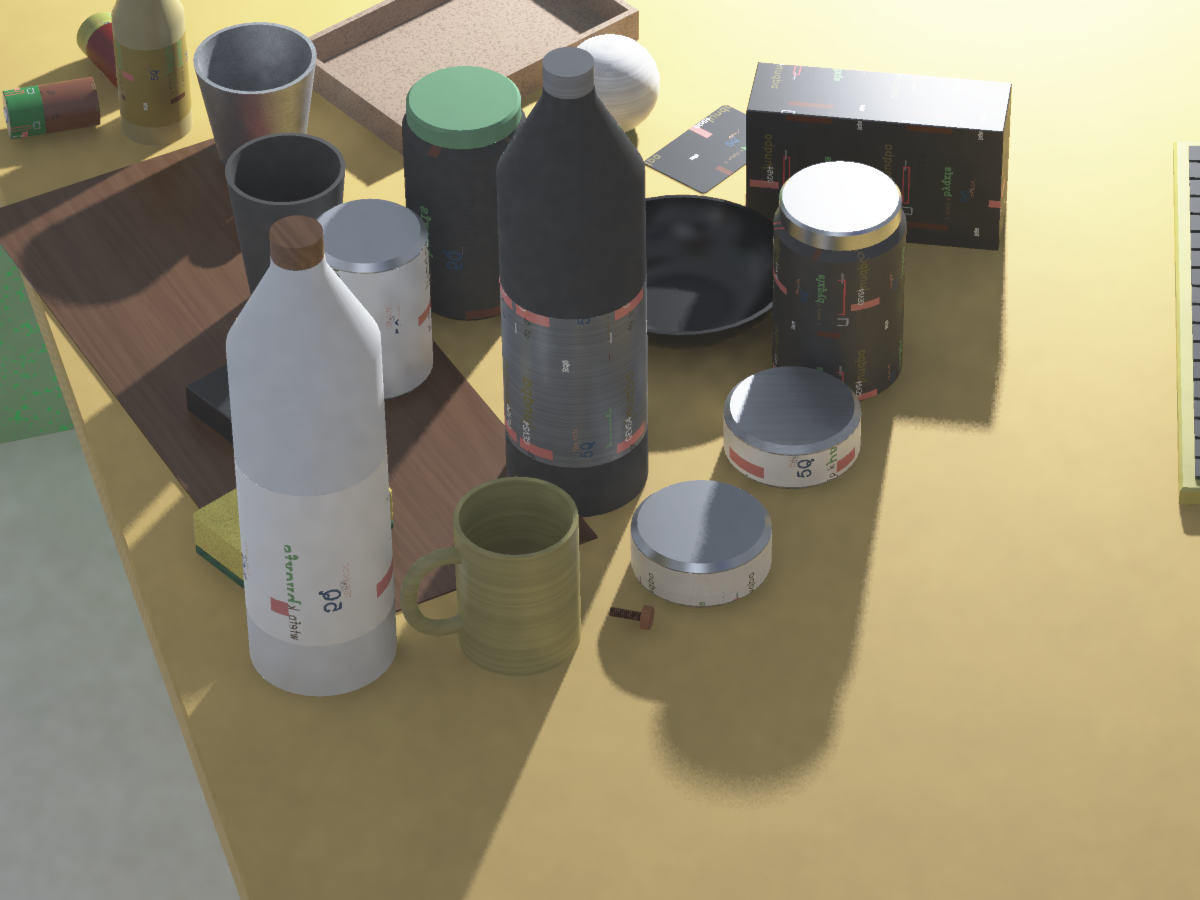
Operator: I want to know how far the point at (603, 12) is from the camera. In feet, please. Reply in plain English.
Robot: It's about 12 ft away.
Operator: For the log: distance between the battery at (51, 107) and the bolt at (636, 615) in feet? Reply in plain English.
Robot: 2 ft
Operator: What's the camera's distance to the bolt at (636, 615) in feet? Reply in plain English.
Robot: 10 ft or so.
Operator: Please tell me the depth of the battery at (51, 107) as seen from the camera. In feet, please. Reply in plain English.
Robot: It's 11 ft away.
